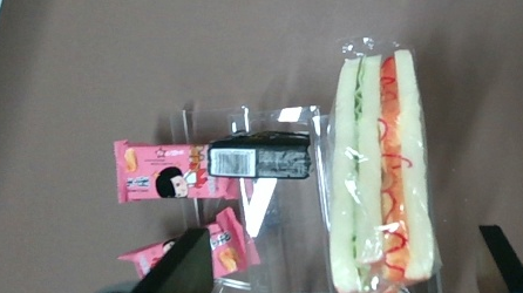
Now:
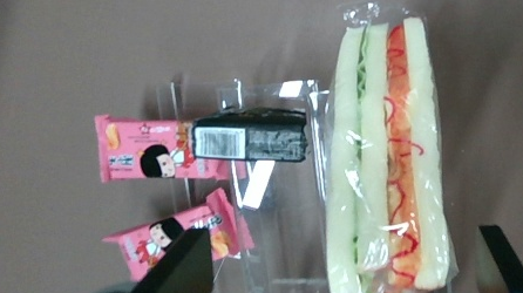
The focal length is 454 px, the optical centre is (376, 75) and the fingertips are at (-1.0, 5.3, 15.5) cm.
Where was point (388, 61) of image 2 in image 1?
[381, 88]
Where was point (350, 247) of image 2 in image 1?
[349, 245]
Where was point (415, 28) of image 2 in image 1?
[405, 59]
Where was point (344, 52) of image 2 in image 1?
[342, 80]
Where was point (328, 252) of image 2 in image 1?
[331, 252]
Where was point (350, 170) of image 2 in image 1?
[349, 180]
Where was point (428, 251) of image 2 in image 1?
[416, 247]
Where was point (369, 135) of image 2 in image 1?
[366, 151]
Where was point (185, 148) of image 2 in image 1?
[198, 169]
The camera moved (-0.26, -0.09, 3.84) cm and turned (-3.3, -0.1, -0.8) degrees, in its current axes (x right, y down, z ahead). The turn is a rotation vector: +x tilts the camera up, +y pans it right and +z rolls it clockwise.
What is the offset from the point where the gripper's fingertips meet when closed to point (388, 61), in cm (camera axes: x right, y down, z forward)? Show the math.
Match in image 1: (381, 88)
Lens distortion: small
Without the rotation = (381, 88) rotated by (3.3, 0.1, 0.8) degrees = (382, 62)
Parallax in x = 382 − 388 = -6 px, too small to triangulate
Depth ≈ 24.6 cm
Right of the camera = (x − centre x) × depth / focal length = (388 − 376) × 24.6 / 454 = 0.7 cm
Down from the camera = (y − centre y) × depth / focal length = (61 − 75) × 24.6 / 454 = -0.8 cm
Offset = (right, down, depth) − fingertips = (0.7, -0.8, 24.6) − (-1.0, 5.3, 15.5) = (1.7, -6.1, 9.1) cm
Would the fingertips close on that exact spot? no
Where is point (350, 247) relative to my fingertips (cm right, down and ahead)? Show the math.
Match in image 1: (349, 245)
Lens distortion: small
Without the rotation = (349, 245) rotated by (3.3, 0.1, 0.8) degrees = (348, 215)
Parallax in y = 215 − 247 = -32 px
Pixels from centre = 215 − 75 = 140 px
Depth = (focal length × move down − pixels from centre × move ahead) / parallax = (454 × (-0.09) − 140 × 3.84) / (-32) = (-40.86 − 537.6) / (-32) = -578.46 / (-32) = 18.1 cm
Right of the camera = (x − centre x) × depth / focal length = (350 − 376) × 18.1 / 454 = -1.0 cm
Down from the camera = (y − centre y) × depth / focal length = (247 − 75) × 18.1 / 454 = 6.9 cm
Offset = (right, down, depth) − fingertips = (-1.0, 6.9, 18.1) − (-1.0, 5.3, 15.5) = (0.0, 1.6, 2.6) cm
Would the fingertips close on that exact spot? no
